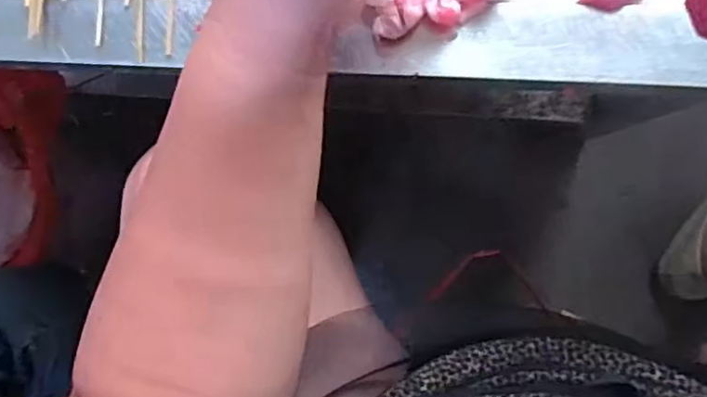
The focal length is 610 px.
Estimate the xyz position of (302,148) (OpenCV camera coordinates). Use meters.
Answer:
(-0.022, -0.021, 0.252)

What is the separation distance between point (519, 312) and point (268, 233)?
638mm

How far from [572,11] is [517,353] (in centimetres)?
21.8

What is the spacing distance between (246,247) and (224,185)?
0.027 meters

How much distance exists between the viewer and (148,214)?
24.9 cm

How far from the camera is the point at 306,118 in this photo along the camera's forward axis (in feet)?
0.812

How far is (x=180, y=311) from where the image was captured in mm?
240

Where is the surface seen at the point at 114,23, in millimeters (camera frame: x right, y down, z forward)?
(-125, -92, 304)

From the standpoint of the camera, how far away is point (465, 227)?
82.6 centimetres

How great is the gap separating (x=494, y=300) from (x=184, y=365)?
63.1cm

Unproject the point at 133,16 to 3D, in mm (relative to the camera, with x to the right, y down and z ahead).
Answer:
(-115, -95, 304)

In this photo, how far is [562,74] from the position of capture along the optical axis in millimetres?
300

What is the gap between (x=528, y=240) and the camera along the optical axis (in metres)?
0.829

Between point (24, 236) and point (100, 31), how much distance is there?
335 mm

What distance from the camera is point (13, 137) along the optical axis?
1.895 feet

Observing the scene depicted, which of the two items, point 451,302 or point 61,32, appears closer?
point 61,32

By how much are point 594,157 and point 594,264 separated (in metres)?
0.136

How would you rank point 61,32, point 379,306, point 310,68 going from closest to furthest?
point 310,68, point 61,32, point 379,306

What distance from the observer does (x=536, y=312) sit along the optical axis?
825mm

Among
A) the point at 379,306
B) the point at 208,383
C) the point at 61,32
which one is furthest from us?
the point at 379,306

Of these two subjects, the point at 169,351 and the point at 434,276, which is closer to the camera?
the point at 169,351

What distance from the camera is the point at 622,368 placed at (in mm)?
407
